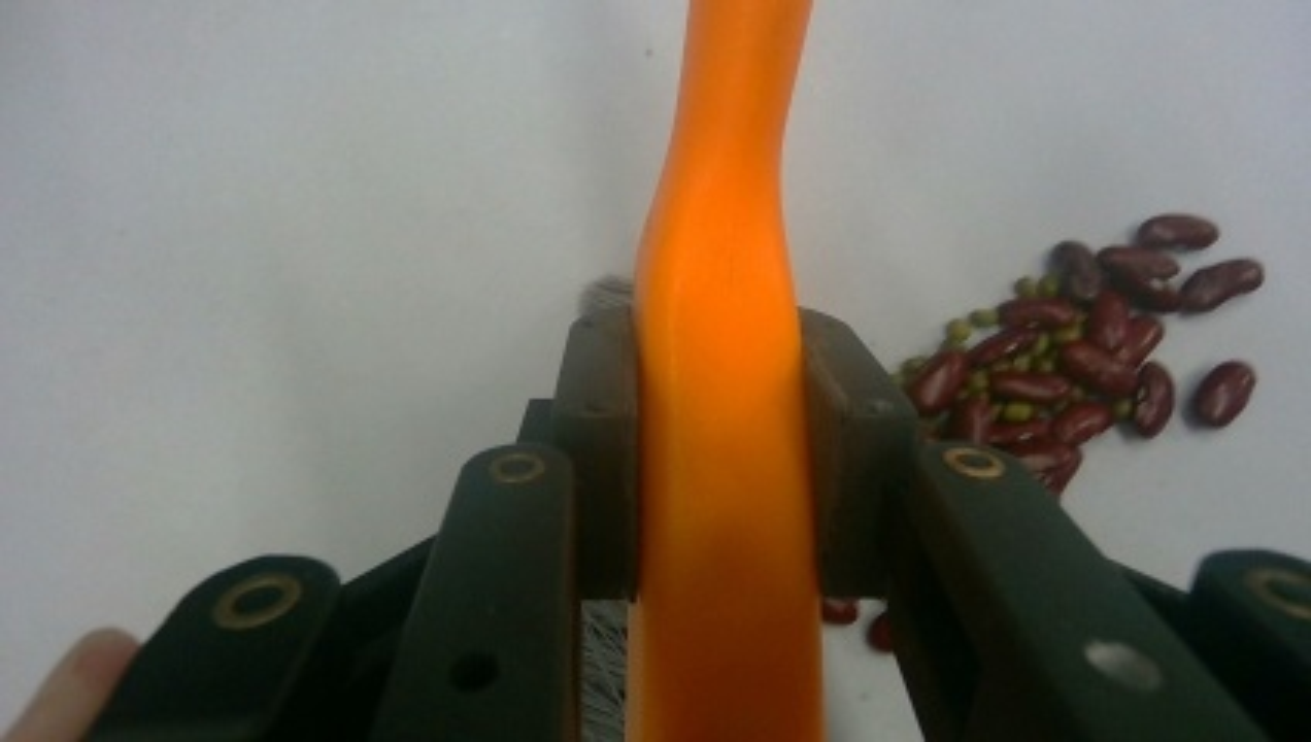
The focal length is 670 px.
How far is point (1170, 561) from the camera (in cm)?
13.1
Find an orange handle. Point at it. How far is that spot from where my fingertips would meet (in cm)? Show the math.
Where the fingertips would meet: at (707, 422), depth ≈ 11.2 cm
Orange handle: at (725, 610), depth ≈ 7.8 cm
Forward = object depth - fingertip depth = 7.8 - 11.2 = -3.4 cm
Right of the fingertips ≈ -0.1 cm
Down from the fingertips ≈ 1.9 cm
Straight-line distance = sqrt(forward^2 + right^2 + down^2) = sqrt((-3.4)^2 + (-0.1)^2 + 1.9^2) = 3.9 cm
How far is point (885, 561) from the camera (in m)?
0.080
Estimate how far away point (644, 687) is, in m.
0.079
